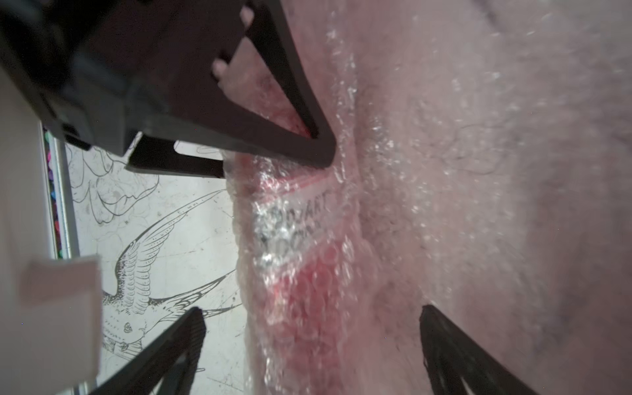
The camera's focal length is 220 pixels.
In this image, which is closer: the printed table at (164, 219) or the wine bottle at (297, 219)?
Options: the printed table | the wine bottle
the wine bottle
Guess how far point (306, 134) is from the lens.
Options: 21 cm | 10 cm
10 cm
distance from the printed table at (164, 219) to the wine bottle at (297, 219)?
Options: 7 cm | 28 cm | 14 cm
14 cm
